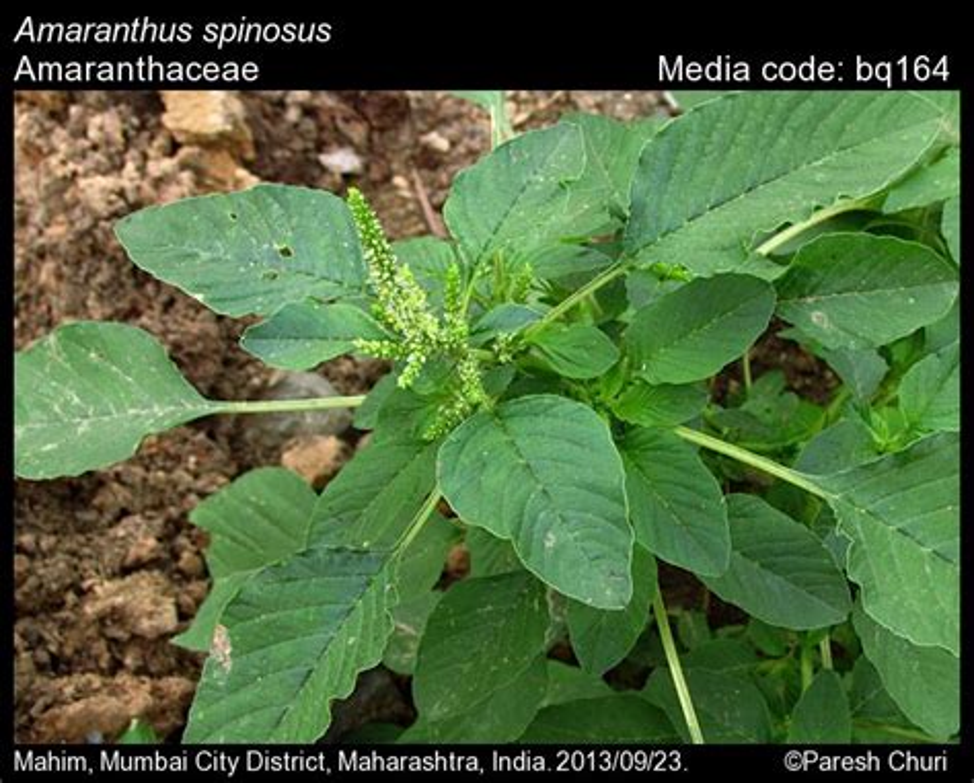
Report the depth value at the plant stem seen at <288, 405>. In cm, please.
48.7 cm.
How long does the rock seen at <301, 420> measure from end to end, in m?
0.034 m.
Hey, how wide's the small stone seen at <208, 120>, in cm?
2.0 cm.
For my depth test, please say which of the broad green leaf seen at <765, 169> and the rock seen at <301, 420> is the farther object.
The rock.
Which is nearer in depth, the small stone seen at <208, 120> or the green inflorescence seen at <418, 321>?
The green inflorescence.
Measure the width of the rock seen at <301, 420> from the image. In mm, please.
23 mm.
